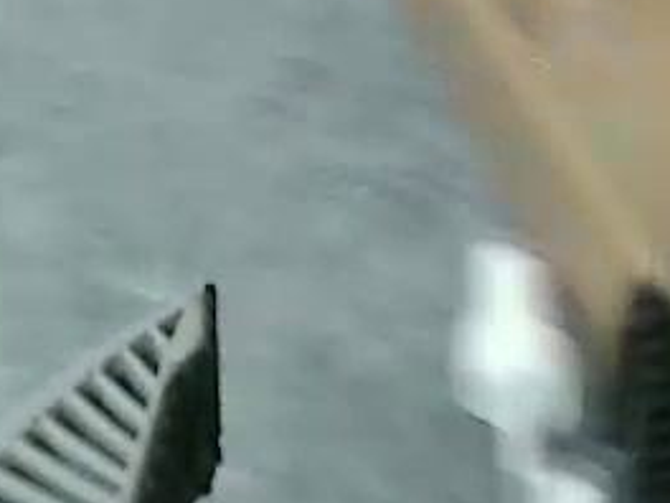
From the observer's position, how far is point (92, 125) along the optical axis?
0.294 metres

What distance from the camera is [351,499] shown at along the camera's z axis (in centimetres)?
23.9

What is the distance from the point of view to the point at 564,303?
0.862 ft

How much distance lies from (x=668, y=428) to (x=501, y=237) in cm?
16.6

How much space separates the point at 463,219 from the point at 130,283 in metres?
0.079

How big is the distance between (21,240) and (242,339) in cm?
6.3

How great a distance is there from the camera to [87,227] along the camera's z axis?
0.279 meters

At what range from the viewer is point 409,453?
0.243m

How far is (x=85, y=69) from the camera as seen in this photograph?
0.304 m

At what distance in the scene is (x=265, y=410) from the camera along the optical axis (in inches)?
9.88

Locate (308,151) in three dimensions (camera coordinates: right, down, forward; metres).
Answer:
(-0.007, -0.025, 0.284)

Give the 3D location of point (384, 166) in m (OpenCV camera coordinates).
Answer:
(0.012, -0.021, 0.280)

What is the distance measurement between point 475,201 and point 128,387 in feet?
0.568

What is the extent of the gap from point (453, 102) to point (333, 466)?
0.098m

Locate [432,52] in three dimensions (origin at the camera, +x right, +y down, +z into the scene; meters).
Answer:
(0.026, -0.052, 0.295)

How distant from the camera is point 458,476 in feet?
0.786

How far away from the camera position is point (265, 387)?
9.98 inches

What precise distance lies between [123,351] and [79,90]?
0.654 feet
